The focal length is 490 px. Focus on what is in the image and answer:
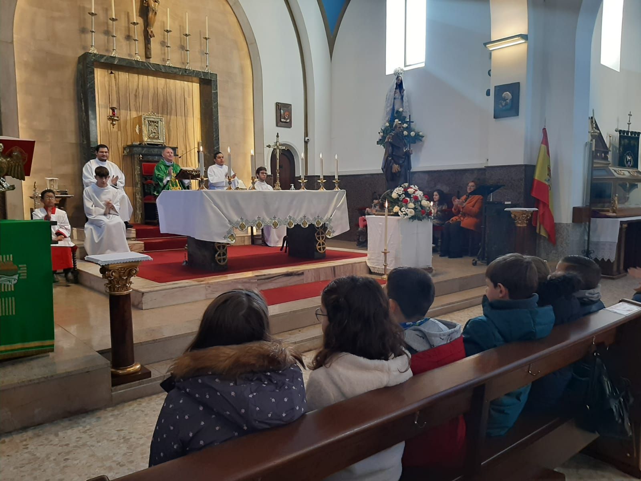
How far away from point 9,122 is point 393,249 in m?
5.83

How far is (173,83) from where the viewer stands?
9.23 metres

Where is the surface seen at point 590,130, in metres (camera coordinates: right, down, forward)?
(4.31, -1.75, 7.79)

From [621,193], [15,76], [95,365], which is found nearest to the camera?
[95,365]

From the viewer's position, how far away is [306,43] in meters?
10.5

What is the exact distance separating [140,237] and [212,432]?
22.4 ft

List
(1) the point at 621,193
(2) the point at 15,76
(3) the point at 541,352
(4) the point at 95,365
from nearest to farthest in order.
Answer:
(3) the point at 541,352 → (4) the point at 95,365 → (2) the point at 15,76 → (1) the point at 621,193

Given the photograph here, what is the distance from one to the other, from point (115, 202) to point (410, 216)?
3.96m

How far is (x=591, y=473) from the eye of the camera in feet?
7.85

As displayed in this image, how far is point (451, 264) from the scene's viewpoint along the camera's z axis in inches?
282

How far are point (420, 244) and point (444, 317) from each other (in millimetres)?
1104

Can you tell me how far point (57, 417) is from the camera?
9.45 feet

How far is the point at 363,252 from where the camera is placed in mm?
7320

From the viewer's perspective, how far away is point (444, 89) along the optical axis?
8867 millimetres

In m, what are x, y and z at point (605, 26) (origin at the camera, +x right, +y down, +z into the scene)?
(5.59, -4.20, 9.58)

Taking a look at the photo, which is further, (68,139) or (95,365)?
(68,139)

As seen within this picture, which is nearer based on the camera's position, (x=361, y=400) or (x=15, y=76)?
(x=361, y=400)

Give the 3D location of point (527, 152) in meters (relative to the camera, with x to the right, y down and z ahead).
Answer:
(3.23, -1.37, 7.61)

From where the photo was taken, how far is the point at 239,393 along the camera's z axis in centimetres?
127

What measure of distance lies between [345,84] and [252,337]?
10009mm

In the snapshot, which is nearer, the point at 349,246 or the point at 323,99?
the point at 349,246

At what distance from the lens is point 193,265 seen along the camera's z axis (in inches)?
232

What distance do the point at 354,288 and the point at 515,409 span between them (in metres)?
1.01
